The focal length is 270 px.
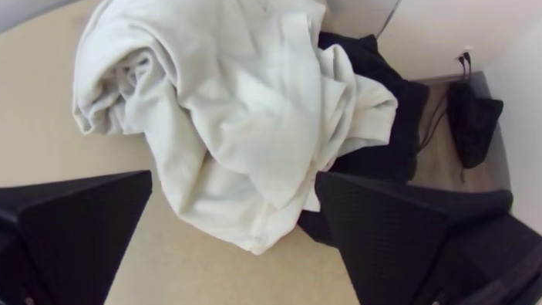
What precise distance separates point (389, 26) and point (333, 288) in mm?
631

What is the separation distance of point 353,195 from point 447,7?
721 millimetres

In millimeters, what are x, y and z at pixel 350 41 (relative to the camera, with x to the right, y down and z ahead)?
(71, -92, 207)

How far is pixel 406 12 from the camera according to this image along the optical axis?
0.530m

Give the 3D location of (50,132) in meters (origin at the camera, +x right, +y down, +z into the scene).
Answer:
(-0.244, -0.012, 0.221)

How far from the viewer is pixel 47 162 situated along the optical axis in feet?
0.707

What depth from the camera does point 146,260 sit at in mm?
211

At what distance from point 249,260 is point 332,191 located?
0.488 feet

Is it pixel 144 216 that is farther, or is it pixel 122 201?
pixel 144 216

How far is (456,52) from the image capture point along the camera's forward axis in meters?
0.796

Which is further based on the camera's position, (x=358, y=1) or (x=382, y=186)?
(x=358, y=1)

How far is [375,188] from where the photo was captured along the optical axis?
0.243ft

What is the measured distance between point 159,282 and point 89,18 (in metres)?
0.319

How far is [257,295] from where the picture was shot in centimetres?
21.4

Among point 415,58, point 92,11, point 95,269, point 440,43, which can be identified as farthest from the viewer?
point 415,58

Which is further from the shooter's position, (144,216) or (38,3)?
(38,3)

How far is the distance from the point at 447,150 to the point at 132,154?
1.368 m

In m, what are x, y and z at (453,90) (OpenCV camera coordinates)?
(0.964, -0.268, 1.112)

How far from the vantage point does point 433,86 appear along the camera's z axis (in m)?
1.173

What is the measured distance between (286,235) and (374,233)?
158 mm

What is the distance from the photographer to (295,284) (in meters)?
0.217

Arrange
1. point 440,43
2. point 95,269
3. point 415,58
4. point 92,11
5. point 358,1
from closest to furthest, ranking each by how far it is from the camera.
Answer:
point 95,269 → point 92,11 → point 358,1 → point 440,43 → point 415,58

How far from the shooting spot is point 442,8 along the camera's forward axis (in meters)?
0.515
